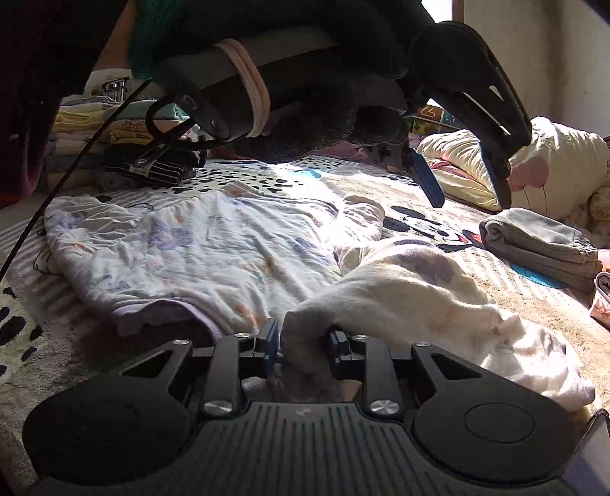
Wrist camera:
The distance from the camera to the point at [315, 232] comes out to 0.328 m.
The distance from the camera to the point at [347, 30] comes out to 0.077 m.
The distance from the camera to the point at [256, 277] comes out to 0.219 m.
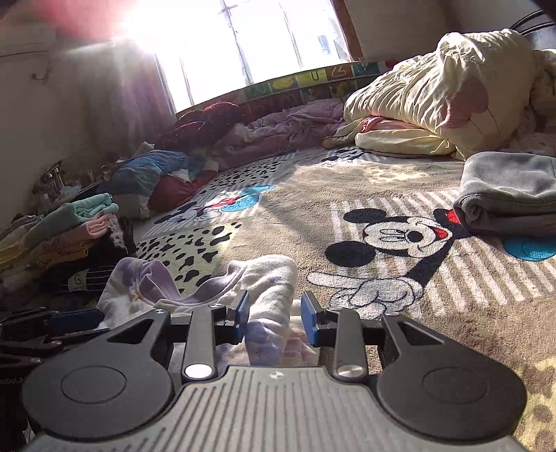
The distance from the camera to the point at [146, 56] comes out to 1.462 m.
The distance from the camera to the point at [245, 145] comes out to 1.219 m.
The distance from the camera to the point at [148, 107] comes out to 1.646 m.
